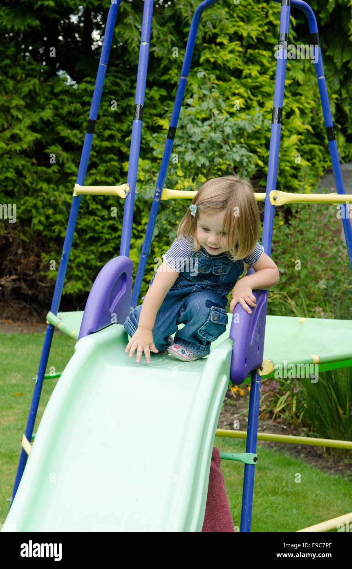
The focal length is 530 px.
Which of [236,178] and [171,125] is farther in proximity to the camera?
[171,125]

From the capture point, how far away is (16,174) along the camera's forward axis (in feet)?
17.1

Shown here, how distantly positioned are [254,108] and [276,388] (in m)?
2.36

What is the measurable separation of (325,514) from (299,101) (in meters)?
3.71

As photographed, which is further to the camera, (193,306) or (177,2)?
(177,2)

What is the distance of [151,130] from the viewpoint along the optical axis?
201 inches

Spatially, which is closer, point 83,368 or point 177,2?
point 83,368

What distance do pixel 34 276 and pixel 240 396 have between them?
2607 millimetres

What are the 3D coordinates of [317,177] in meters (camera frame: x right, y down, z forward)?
(1.32, -0.99, 4.93)

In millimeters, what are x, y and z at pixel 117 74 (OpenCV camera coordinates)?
(-559, -2006, 5055)

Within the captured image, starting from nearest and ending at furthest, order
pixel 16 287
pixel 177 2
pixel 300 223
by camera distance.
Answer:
pixel 300 223 → pixel 177 2 → pixel 16 287

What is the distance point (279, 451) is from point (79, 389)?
2088 mm

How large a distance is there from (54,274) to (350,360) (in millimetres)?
3732

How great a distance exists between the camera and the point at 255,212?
5.24 ft

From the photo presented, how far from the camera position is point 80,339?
1581 mm

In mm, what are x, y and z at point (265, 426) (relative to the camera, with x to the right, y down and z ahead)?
(570, 902, 3367)

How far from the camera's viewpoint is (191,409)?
1.38 meters

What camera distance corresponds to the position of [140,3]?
4871 millimetres

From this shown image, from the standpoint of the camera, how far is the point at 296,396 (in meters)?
3.12

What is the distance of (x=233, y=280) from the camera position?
5.75ft

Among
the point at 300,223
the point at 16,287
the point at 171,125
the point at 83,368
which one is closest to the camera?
the point at 83,368

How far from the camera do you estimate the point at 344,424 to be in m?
2.92

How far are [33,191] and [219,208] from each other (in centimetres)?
411
